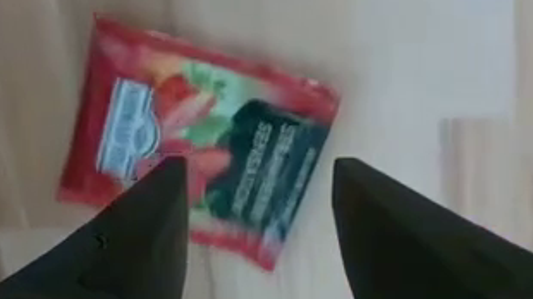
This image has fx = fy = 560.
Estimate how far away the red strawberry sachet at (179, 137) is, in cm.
16.9
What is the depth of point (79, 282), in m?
0.061
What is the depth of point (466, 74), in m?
0.158
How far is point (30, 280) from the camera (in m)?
0.061
